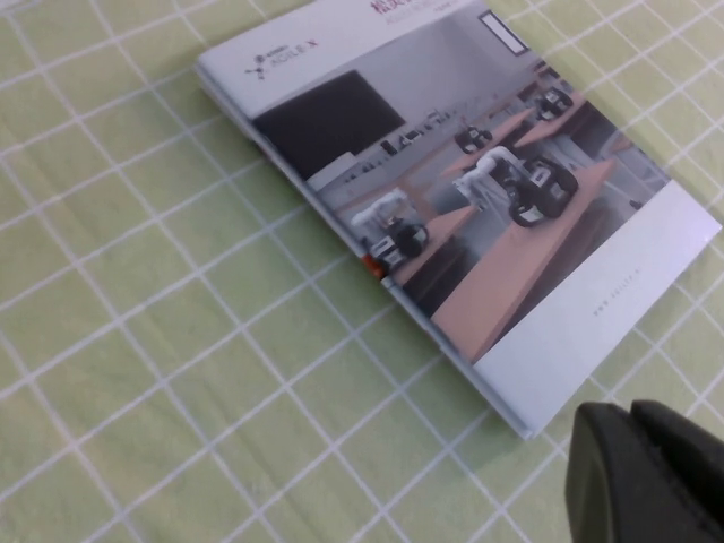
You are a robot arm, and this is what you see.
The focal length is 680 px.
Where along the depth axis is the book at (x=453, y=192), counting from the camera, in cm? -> 42.1
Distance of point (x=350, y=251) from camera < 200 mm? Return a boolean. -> False
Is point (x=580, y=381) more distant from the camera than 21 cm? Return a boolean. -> True
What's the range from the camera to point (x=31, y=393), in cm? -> 34.4
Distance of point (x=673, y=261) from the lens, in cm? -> 43.2
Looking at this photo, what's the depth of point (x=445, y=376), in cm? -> 38.8
